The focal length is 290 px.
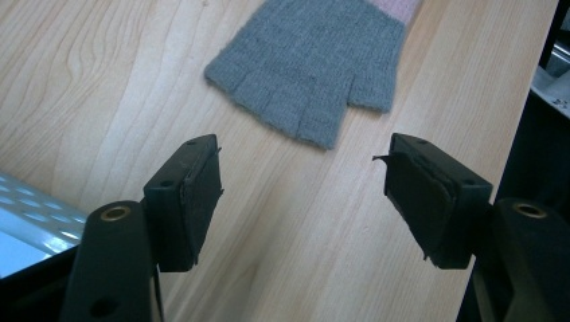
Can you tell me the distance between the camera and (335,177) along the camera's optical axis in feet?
0.603

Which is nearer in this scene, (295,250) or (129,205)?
(129,205)

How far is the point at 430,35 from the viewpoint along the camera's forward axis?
0.213m

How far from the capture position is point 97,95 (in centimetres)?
17.6

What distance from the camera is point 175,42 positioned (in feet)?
0.619

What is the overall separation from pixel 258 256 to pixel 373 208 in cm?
7.6

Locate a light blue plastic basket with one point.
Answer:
(27, 215)

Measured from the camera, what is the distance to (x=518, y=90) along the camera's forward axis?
0.213 metres

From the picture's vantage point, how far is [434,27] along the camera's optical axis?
8.45 inches

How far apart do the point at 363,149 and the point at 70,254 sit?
16.2 cm

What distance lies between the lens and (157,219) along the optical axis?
7.6 centimetres

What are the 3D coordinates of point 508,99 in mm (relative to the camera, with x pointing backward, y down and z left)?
(-211, -45, -163)

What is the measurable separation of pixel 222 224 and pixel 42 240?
0.308 feet

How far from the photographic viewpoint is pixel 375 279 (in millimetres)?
175

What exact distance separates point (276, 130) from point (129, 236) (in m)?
0.129

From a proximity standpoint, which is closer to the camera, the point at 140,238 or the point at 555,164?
the point at 140,238

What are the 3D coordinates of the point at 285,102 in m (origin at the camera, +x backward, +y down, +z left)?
(-0.187, -0.038, 0.000)

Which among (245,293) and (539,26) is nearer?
(245,293)
